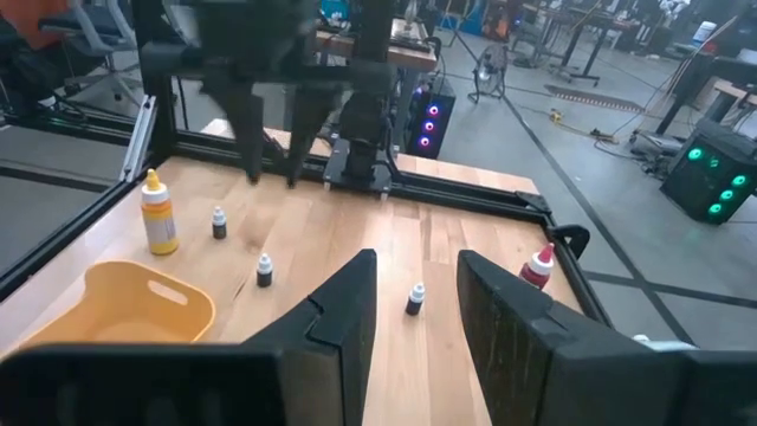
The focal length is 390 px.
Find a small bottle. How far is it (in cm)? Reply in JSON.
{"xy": [156, 200], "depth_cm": 46.2}
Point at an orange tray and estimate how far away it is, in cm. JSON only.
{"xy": [140, 307], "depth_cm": 40.3}
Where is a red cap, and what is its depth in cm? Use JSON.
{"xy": [545, 255], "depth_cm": 48.7}
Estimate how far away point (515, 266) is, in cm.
62.7
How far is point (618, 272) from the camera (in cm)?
231.5
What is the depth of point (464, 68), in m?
5.018
